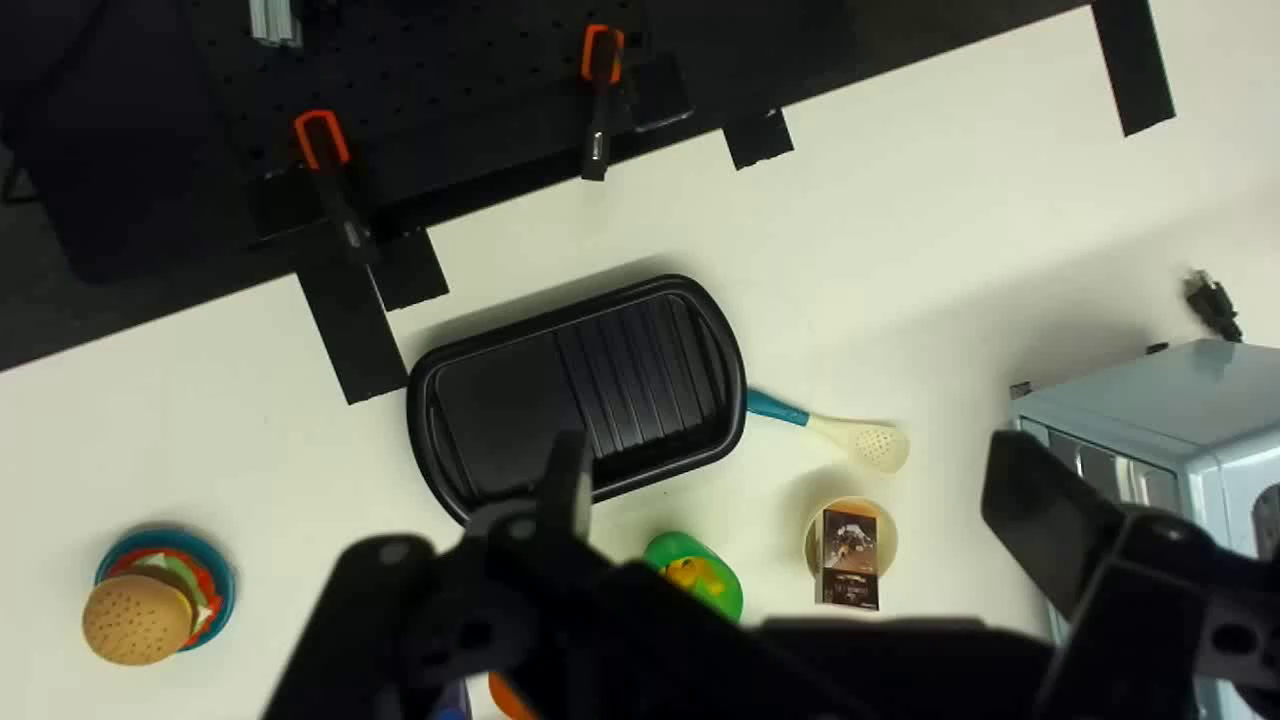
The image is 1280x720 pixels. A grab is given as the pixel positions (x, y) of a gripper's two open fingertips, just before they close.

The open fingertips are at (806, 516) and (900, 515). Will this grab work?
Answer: Yes

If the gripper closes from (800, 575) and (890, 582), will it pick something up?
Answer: Yes

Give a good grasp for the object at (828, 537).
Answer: [[800, 547], [901, 546]]

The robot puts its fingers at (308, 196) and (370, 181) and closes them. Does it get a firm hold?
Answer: Yes

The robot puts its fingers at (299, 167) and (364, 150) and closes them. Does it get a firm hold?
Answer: Yes

